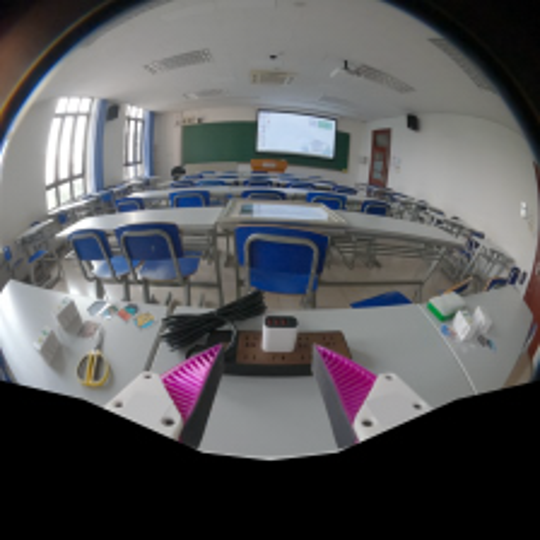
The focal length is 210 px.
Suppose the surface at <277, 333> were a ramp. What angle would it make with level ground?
84 deg

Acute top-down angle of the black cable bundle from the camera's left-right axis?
34 deg

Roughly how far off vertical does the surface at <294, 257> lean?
7 deg

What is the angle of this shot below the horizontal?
30 deg

